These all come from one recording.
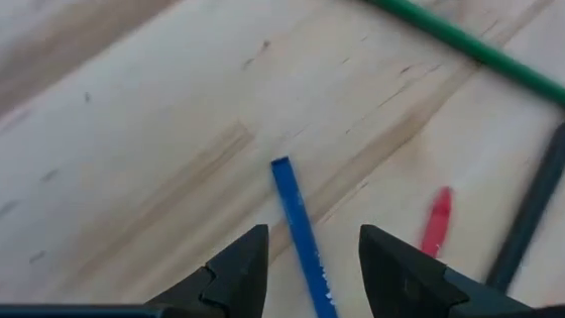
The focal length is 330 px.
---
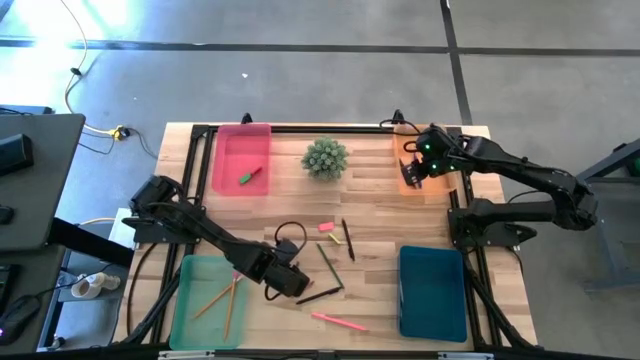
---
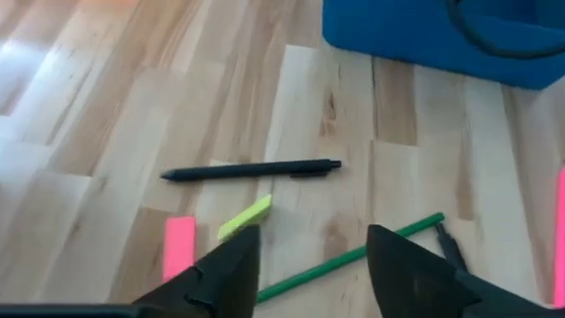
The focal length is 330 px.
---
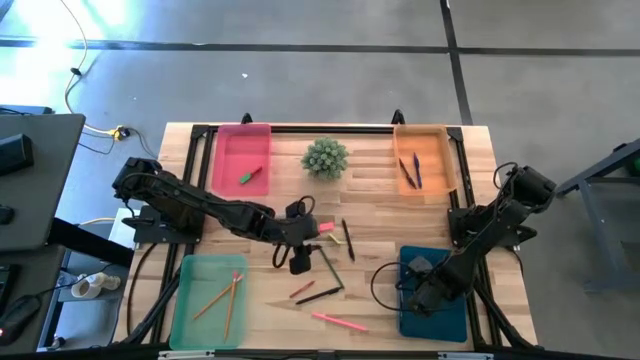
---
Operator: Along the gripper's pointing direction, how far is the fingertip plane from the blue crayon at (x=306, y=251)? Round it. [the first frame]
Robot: About 2cm
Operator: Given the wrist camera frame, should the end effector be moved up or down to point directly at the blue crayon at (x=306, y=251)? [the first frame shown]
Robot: Down
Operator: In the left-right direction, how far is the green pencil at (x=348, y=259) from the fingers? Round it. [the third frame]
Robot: Right by 3cm
